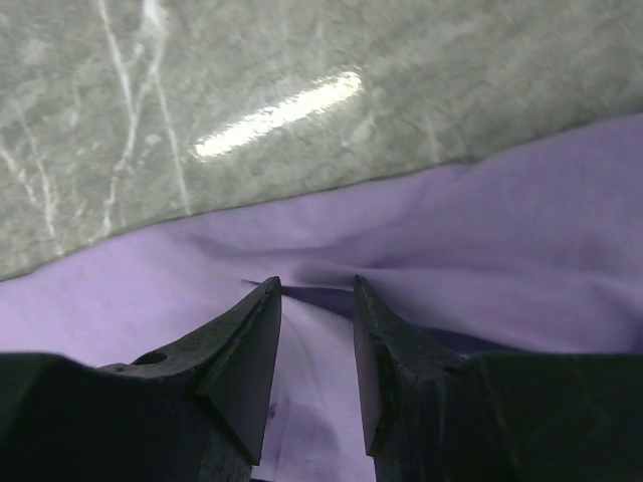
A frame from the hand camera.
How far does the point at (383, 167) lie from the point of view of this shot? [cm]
16.2 cm

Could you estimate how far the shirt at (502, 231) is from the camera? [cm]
13.9 cm

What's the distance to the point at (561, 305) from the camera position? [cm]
14.2 cm

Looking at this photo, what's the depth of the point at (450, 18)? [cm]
13.5 cm

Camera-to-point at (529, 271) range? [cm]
14.2 cm

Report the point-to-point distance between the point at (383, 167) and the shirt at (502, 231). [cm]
5.3 cm

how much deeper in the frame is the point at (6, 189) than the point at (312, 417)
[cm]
3.7 cm

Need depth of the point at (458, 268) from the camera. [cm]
15.1 cm

